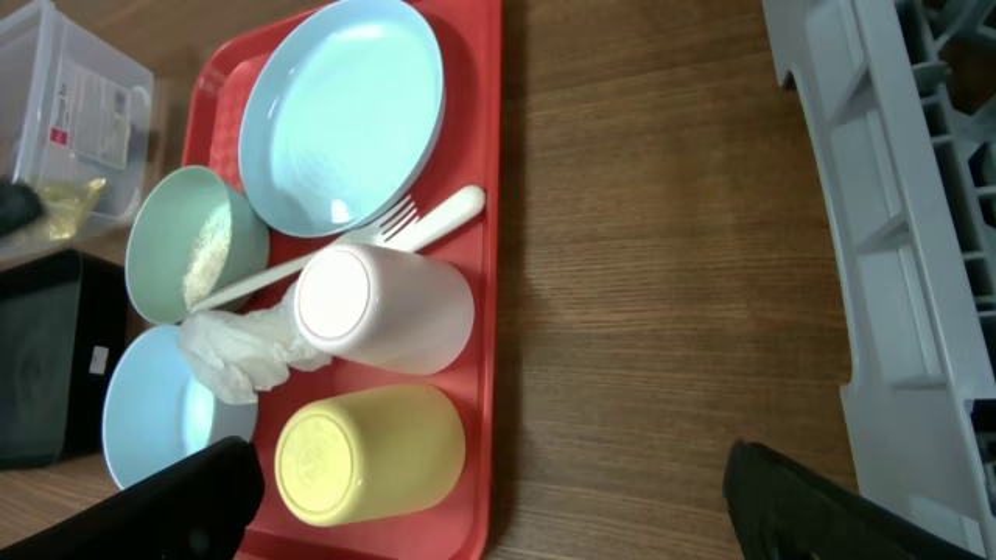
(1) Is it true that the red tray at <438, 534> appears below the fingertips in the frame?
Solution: Yes
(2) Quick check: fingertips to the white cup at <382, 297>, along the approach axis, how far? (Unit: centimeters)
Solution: About 14.3 cm
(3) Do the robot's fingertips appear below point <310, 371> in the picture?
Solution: Yes
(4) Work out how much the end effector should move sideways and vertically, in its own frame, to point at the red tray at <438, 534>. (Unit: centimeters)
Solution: Left by 3.3 cm, then down by 18.5 cm
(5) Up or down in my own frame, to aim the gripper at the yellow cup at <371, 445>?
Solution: Down
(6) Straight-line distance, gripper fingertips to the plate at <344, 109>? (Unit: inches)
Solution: About 13.8 in
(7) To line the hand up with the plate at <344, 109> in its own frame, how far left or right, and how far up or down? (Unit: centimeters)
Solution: Left by 11.5 cm, then up by 2.9 cm
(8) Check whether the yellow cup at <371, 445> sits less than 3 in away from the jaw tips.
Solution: No
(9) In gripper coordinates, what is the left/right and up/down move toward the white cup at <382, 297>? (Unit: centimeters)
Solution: Left by 5.4 cm, then down by 3.7 cm
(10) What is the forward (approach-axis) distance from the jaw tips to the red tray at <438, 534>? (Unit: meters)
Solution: About 0.132 m
